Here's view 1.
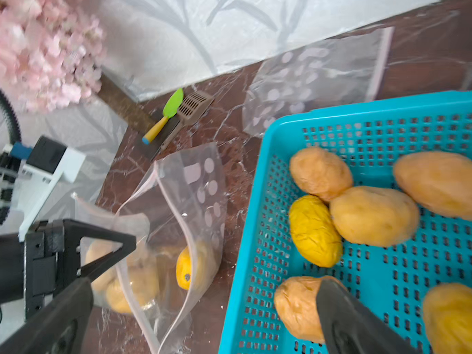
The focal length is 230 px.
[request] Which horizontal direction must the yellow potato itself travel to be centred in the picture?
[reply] Left.
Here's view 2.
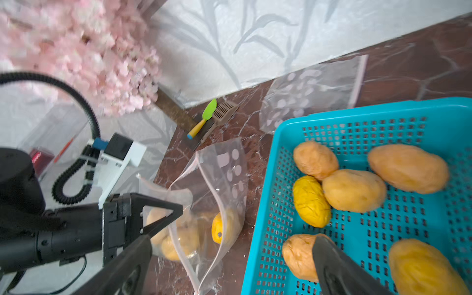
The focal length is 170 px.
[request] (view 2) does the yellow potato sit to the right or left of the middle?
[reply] Right.
